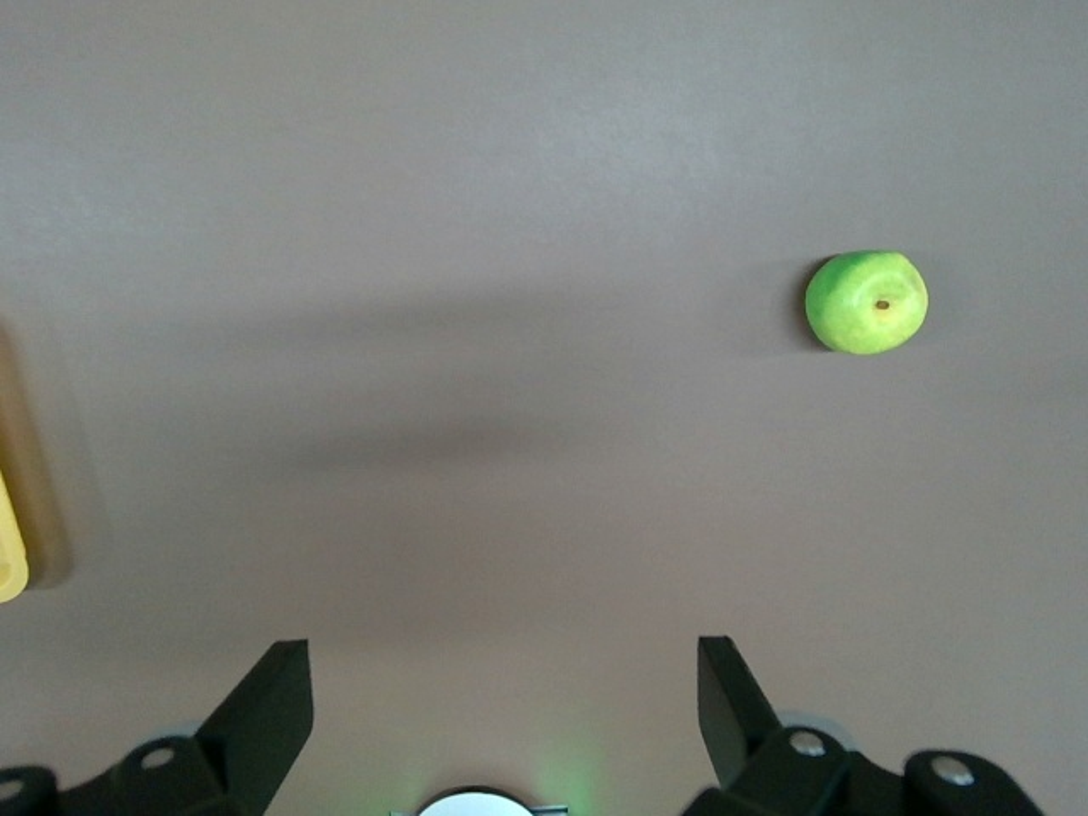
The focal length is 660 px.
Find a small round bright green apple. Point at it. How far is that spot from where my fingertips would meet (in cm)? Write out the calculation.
Where the fingertips would meet: at (504, 650), depth ≈ 16.4 cm
Small round bright green apple: at (867, 298), depth ≈ 47.1 cm
Ahead = object depth - fingertip depth = 47.1 - 16.4 = 30.7 cm
Right of the fingertips ≈ 24.1 cm
Down from the fingertips ≈ -14.1 cm
Distance = √(ahead² + right² + down²) = √(30.7² + 24.1² + (-14.1)²) = 41.5 cm
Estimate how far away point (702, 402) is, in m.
0.560
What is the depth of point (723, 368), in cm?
55.2
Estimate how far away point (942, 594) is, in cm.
61.3
